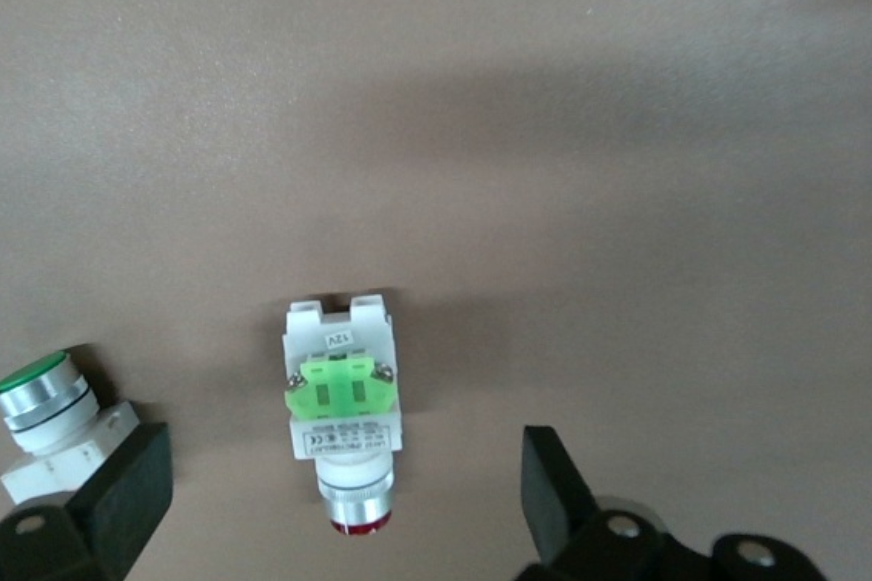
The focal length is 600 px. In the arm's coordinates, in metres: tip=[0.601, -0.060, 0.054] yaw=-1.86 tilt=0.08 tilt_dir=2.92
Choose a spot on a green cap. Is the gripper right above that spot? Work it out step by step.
Green cap: pixel (31, 372)
Where the gripper would land: (352, 405)
Offset right in the picture ~ -0.110 m
Offset up in the picture ~ 0.010 m
Picture right, in the arm's axes = (cos(yaw), sin(yaw)) = (cos(-1.86), sin(-1.86)) = (-0.285, -0.958)
Picture up, in the arm's axes = (-sin(yaw), cos(yaw)) = (0.958, -0.285)
Move = offset right * picture right + offset up * picture up = -0.110 * (-0.285, -0.958) + 0.010 * (0.958, -0.285) = (0.041, 0.103) m
Target = tip + move = (0.601, -0.060) + (0.041, 0.103) = (0.642, 0.043) m
Length of the move = sqrt(0.041**2 + 0.103**2) = 0.111 m
Lined up (within 0.02 m)? 0.111 >= 0.02, so no
